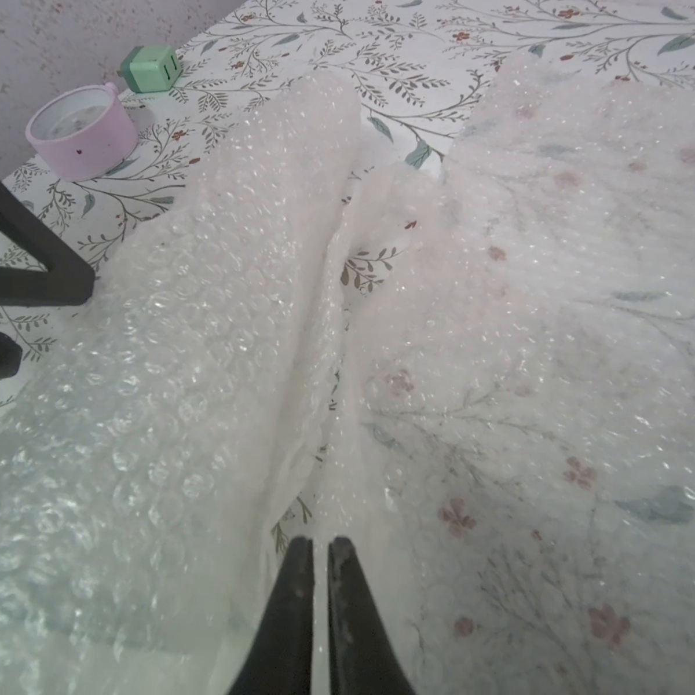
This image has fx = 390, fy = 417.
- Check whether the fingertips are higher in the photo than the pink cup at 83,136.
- No.
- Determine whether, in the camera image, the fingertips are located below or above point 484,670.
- In the camera image, the fingertips are above point 484,670.
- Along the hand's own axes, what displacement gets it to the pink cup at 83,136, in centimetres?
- The gripper should go 20.0 centimetres left, 8.6 centimetres up and 29.6 centimetres forward.
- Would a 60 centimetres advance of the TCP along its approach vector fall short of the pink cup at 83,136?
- No.
